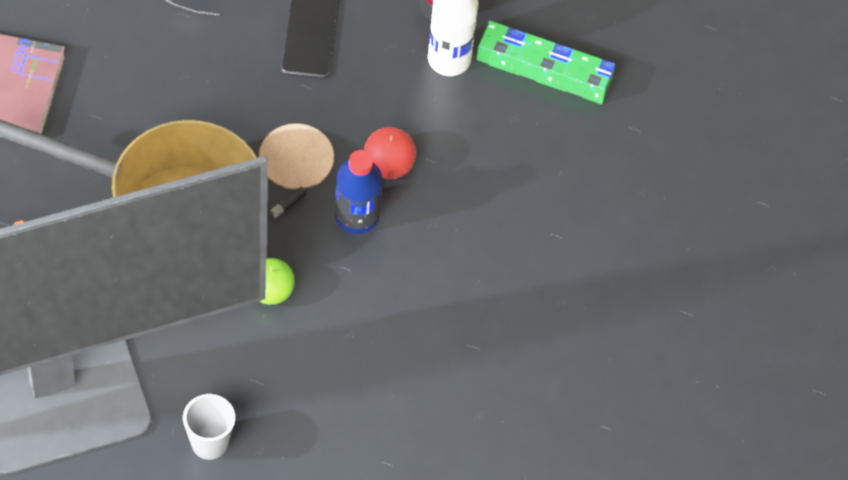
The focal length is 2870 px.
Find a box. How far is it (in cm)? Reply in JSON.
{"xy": [545, 62], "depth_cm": 400.5}
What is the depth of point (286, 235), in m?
3.893
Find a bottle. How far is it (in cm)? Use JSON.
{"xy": [358, 194], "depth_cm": 380.9}
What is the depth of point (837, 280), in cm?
390.5
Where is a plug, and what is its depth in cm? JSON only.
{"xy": [288, 201], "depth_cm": 390.4}
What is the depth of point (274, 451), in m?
3.737
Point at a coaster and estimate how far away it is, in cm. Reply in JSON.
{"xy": [297, 156], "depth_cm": 395.0}
